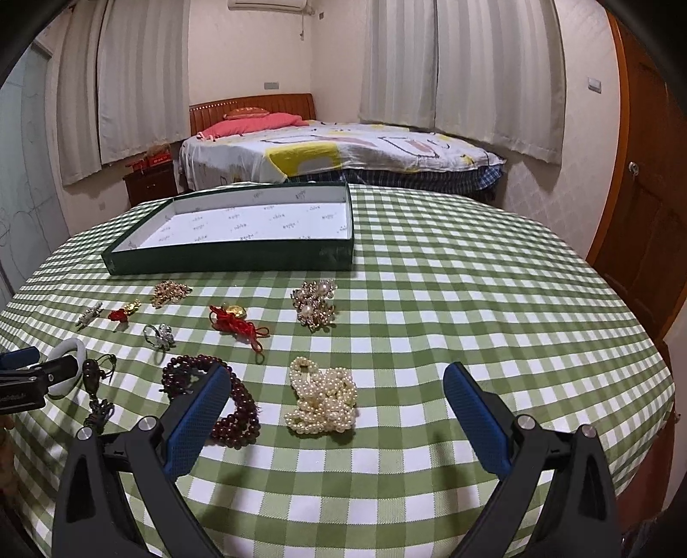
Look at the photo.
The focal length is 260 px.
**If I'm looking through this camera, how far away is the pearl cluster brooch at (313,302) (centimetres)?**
20.3 centimetres

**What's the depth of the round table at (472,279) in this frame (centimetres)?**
24.8 centimetres

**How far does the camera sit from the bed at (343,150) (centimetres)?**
67.3 centimetres

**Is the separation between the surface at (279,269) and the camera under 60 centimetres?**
yes

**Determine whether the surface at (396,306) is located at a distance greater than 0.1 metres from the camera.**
yes

